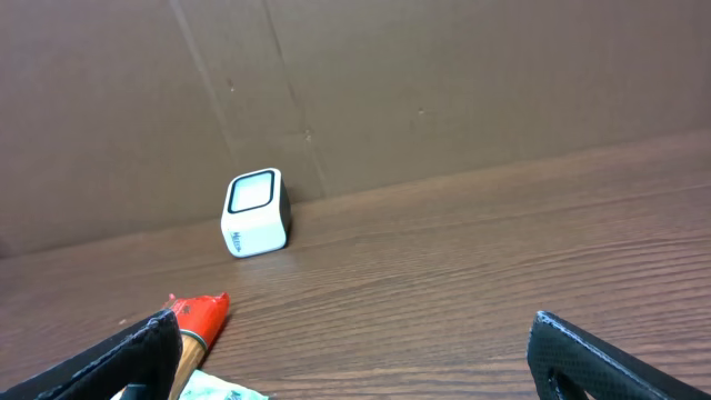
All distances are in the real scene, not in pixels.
**Determine the distance from pixel column 169, row 33 to pixel column 481, row 45.**
I'd say 0.487 metres.

**Next: depth of pixel column 101, row 262 minus depth of pixel column 624, row 181.**
Roughly 0.186 metres.

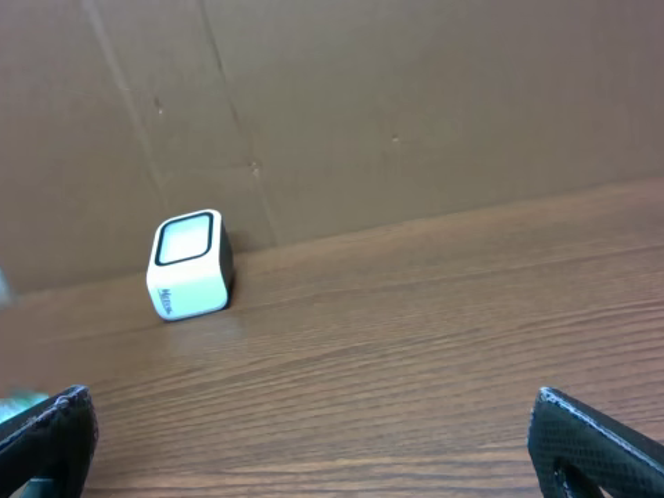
**Determine the distance from pixel column 15, row 24 to pixel column 209, row 158.**
I'd say 0.295 metres.

